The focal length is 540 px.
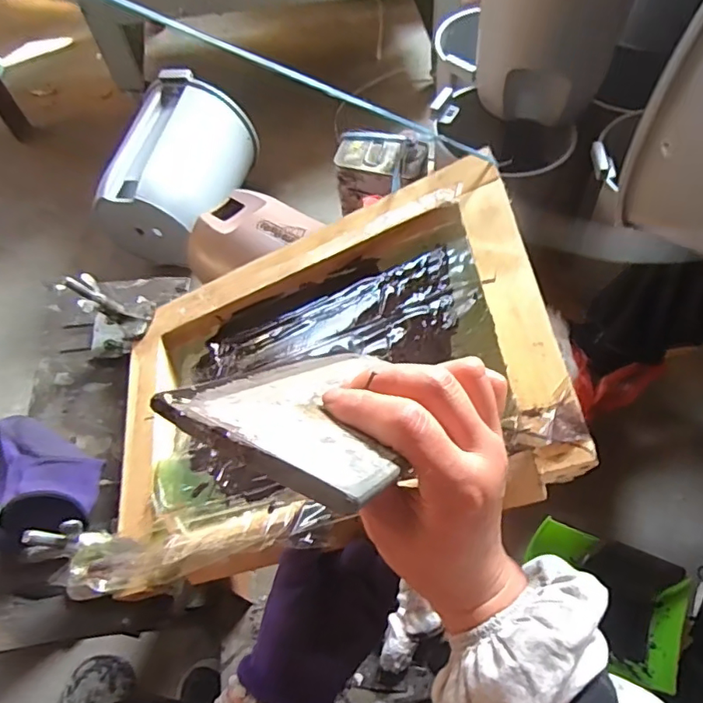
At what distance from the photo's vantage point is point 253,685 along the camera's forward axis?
324 millimetres

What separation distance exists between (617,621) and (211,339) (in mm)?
687

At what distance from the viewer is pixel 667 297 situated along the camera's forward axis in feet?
2.294

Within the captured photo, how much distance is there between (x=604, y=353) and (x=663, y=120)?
0.645 m

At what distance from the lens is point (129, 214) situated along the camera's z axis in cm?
121.5

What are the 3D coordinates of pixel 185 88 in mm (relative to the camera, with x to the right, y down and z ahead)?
(-348, -556, 1251)

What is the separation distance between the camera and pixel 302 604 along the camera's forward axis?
13.46 inches

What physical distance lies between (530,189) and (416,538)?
0.966m

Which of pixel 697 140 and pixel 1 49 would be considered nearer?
pixel 697 140

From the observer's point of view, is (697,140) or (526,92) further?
(526,92)

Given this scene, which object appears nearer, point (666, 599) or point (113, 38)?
point (666, 599)

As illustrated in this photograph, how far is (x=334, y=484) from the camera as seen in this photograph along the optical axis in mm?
192

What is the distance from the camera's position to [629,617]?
72.0 cm

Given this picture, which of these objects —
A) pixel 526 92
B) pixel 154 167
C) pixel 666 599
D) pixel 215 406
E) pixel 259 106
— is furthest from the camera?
pixel 259 106

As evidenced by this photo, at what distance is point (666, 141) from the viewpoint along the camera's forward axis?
0.442 meters

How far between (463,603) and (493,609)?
0.64 inches

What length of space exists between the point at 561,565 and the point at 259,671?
0.200 m

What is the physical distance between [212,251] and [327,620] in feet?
2.826

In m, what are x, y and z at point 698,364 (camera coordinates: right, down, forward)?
(0.763, 0.028, 1.109)

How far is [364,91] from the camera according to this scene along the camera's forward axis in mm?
1853

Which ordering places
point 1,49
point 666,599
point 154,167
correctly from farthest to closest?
point 1,49, point 154,167, point 666,599

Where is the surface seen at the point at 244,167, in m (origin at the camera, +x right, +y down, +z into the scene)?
(-0.246, -0.428, 1.350)

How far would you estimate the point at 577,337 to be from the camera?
1028 millimetres
